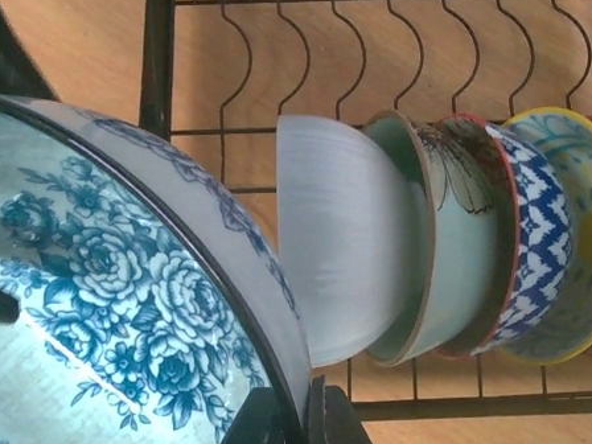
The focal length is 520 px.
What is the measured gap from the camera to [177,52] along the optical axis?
350 millimetres

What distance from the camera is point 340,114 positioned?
1.114 ft

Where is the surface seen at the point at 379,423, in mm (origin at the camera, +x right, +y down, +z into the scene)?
(48, 116, 297)

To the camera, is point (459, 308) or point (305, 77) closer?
point (459, 308)

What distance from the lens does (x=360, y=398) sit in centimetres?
30.0

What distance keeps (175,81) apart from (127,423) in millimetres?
254

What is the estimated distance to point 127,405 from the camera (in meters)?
0.145

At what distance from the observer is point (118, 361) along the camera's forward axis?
0.147 m

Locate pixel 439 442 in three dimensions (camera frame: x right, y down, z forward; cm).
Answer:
(8.2, 12.6, 29.4)

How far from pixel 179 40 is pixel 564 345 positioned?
11.53 inches

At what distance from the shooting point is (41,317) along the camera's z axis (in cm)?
14.5

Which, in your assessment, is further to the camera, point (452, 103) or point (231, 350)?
point (452, 103)

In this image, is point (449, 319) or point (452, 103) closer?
point (449, 319)

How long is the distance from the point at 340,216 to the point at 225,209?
4.60 inches

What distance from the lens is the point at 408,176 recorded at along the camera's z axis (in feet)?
0.797

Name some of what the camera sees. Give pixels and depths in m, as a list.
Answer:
- blue rose bowl (97, 315): 0.145 m
- dish rack (159, 37): 0.294 m
- white ribbed bowl (334, 249): 0.201 m

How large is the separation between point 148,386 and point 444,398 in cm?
20.9

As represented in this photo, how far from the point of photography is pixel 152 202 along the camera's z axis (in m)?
0.073
